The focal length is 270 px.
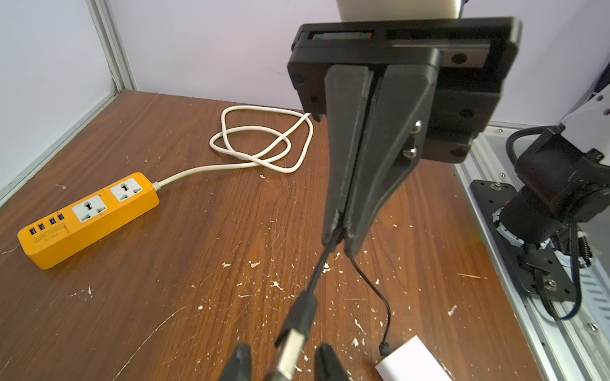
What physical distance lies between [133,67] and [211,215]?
0.443 metres

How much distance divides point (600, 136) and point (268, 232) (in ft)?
1.243

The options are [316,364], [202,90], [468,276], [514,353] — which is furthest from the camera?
[202,90]

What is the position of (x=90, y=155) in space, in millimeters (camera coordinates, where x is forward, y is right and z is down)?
(453, -383, -58)

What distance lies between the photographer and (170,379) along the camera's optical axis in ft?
0.834

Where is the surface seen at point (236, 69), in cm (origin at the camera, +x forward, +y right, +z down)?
(58.4, -15.1, -24.5)

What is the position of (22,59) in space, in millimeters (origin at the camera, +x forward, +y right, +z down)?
(387, -439, -191)

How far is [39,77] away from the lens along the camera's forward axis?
41.4 cm

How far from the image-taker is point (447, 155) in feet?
0.551

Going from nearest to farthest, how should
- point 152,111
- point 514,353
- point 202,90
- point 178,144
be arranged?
point 514,353 < point 178,144 < point 152,111 < point 202,90

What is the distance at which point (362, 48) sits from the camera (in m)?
0.135

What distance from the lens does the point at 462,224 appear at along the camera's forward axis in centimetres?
44.3

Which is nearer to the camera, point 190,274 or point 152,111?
point 190,274

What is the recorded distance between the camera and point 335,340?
302 mm

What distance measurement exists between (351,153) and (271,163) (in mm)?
349

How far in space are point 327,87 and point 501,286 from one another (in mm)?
377

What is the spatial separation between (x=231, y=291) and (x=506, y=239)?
38.9 cm

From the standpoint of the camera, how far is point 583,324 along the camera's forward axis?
0.356 m

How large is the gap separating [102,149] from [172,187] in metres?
0.177

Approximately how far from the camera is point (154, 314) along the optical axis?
0.292m

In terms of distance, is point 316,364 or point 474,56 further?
point 474,56

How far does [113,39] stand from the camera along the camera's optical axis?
1.785ft

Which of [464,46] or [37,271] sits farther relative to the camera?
[37,271]
